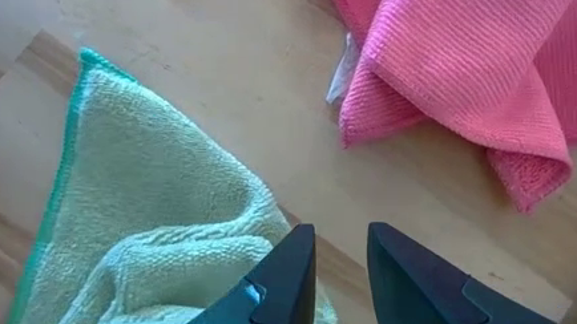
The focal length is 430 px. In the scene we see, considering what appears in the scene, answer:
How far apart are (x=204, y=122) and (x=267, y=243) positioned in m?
0.06

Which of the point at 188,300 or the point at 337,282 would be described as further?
the point at 337,282

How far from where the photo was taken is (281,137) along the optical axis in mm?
195

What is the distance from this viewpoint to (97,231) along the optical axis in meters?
0.19

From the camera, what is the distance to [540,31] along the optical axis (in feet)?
0.53

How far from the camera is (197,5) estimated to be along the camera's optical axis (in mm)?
202

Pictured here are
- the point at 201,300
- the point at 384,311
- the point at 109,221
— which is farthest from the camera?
the point at 109,221

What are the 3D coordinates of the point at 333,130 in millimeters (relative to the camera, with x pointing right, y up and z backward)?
(20, 14, -195)

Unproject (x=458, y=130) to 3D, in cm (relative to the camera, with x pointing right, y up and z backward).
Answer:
(6.7, 1.2, -16.8)

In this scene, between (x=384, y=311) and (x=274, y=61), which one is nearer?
(x=384, y=311)

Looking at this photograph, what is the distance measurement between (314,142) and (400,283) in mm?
119

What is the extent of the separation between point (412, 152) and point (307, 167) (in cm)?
4.8

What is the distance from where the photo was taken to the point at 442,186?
193mm

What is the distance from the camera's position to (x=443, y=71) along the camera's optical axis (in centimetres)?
16.1

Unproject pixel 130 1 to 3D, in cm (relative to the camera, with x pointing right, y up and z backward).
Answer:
(-7.1, 7.3, -20.2)

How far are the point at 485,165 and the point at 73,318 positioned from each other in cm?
18.5

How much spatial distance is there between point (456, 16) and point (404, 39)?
0.02 metres

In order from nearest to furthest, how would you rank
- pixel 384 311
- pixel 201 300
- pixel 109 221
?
pixel 384 311, pixel 201 300, pixel 109 221

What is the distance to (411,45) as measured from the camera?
0.532ft

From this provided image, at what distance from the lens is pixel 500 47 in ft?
0.53

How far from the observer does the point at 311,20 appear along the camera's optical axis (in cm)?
20.1

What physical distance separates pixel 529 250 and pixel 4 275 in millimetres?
231

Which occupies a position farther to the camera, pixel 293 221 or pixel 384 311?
pixel 293 221
